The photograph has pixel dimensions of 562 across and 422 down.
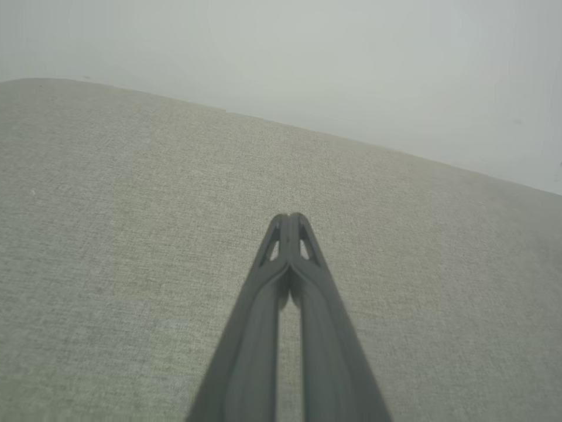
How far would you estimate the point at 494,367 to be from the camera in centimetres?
20.2

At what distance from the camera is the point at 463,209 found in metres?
0.346

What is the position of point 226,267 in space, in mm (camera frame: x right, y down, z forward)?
(-39, 40, 213)

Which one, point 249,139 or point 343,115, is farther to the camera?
point 343,115

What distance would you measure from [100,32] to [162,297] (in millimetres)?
571

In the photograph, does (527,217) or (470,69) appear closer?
(527,217)

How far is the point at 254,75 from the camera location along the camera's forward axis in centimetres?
55.9

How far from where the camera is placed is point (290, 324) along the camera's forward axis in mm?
190

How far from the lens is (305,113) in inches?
23.73

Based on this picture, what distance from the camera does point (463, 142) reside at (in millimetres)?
627

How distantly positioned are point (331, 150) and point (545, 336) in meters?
0.299

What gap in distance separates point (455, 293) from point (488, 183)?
0.945 feet

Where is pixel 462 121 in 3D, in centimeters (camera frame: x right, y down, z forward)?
(39.5, -19.7, 59.4)

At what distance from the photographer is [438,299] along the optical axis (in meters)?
0.232

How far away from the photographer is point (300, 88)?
56.9cm

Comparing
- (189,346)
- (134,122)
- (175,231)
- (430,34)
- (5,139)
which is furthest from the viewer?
(430,34)

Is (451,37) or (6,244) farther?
(451,37)

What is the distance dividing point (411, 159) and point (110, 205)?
0.398m

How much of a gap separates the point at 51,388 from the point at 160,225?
11.5 cm

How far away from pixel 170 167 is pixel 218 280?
13.7 centimetres

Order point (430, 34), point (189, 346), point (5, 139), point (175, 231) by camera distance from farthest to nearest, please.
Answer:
point (430, 34) → point (5, 139) → point (175, 231) → point (189, 346)

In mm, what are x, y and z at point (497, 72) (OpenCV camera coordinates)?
(431, -275, 528)

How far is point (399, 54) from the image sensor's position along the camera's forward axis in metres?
0.519
